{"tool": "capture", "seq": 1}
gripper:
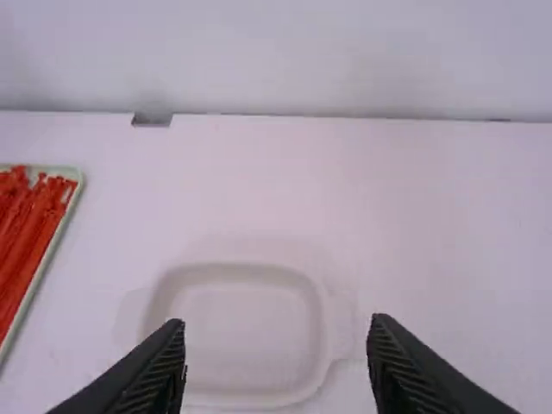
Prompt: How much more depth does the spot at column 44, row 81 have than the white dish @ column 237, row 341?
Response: 0.185 meters

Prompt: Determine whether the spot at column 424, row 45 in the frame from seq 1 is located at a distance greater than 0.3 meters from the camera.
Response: yes

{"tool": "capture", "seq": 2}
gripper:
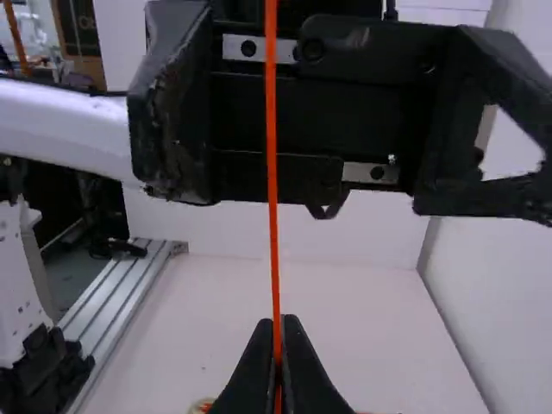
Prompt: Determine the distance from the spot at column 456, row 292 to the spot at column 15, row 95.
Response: 0.814 meters

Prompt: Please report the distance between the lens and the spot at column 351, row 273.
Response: 0.888 meters

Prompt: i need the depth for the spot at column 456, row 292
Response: 0.743 meters

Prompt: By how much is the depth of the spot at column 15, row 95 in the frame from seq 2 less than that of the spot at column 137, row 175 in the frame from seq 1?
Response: 0.260 meters

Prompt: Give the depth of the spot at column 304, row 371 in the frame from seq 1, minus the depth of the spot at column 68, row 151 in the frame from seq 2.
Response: 0.104 meters

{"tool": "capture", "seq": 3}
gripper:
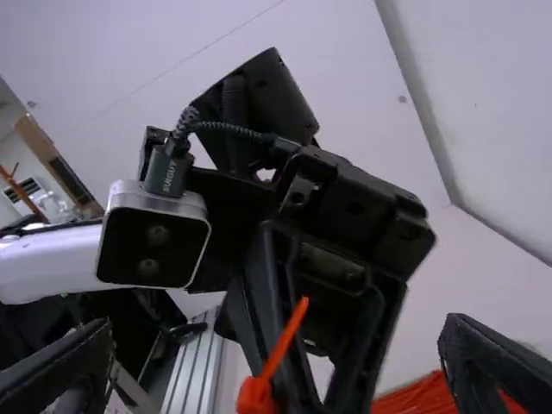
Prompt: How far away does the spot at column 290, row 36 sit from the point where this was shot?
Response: 0.708 meters

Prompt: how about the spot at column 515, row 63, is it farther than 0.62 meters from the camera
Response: no

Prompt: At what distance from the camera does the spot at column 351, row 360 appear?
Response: 0.119 meters

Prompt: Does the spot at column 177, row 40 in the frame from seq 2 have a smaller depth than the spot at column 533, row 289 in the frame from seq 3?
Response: yes

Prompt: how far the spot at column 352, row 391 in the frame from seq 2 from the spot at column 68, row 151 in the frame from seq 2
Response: 0.568 meters

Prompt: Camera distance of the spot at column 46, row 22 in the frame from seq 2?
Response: 3.800 meters

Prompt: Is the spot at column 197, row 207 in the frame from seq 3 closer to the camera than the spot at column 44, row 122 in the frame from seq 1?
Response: yes

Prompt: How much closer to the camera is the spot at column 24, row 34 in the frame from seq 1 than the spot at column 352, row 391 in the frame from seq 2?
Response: 0.099 meters

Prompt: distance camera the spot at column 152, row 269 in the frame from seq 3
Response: 0.149 meters

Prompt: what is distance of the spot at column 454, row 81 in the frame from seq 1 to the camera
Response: 0.501 meters

